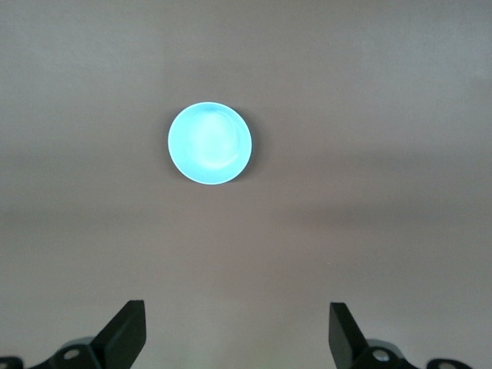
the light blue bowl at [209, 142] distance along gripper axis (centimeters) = 34
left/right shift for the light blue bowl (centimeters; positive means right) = -7
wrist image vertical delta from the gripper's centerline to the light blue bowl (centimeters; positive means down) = -10
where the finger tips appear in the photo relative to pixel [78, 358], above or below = above
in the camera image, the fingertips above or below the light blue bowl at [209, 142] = below
